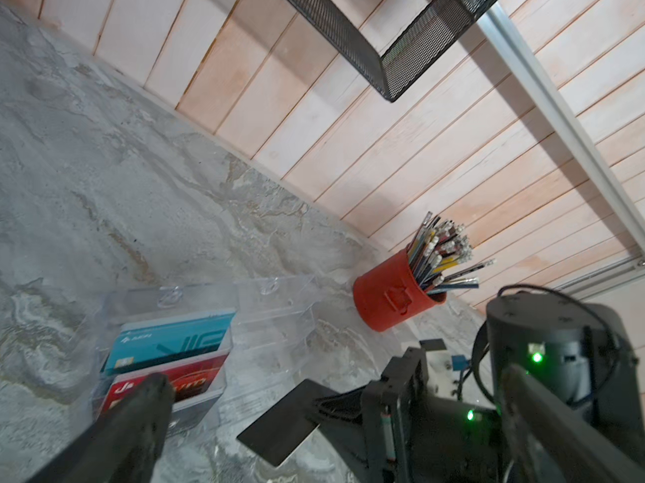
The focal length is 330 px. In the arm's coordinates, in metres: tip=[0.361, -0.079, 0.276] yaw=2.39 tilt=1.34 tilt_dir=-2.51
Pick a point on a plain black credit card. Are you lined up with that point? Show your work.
Plain black credit card: at (279, 423)
Spot straight below the gripper: below the picture
Gap right in the picture ≈ 0.106 m
Gap up in the picture ≈ 0.047 m
Picture right, in the arm's axes = (cos(yaw), sin(yaw)) = (cos(2.39), sin(2.39)) = (-0.731, 0.683)
Picture up, in the arm's axes = (-sin(yaw), cos(yaw)) = (-0.683, -0.731)
Move = gap right × picture right + gap up × picture up = 0.106 × (-0.731, 0.683) + 0.047 × (-0.683, -0.731) = (-0.110, 0.038) m
Target = tip + move = (0.361, -0.079) + (-0.110, 0.038) = (0.251, -0.041) m
Distance to move = √((-0.110)² + 0.038²) = 0.116 m
Lined up (within 0.02 m)? 0.116 ≥ 0.02, so no
